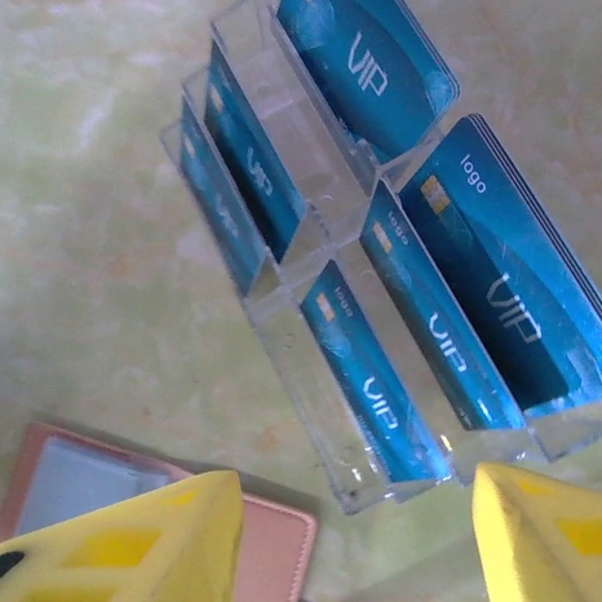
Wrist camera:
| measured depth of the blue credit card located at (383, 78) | 16.3 cm |
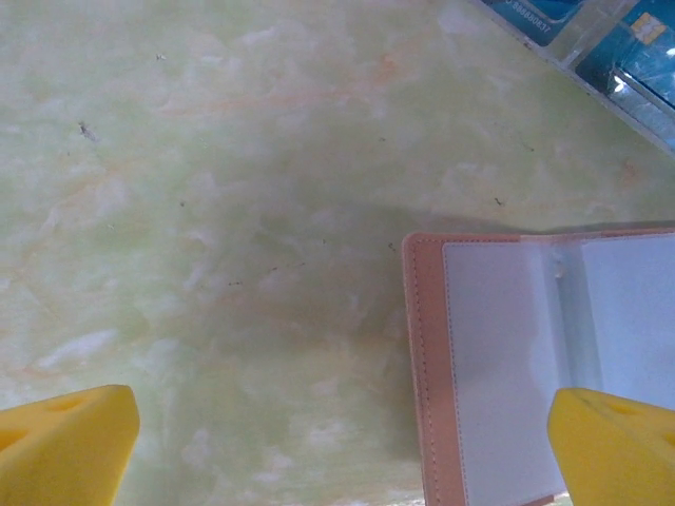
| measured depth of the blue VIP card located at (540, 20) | 18.6 cm |
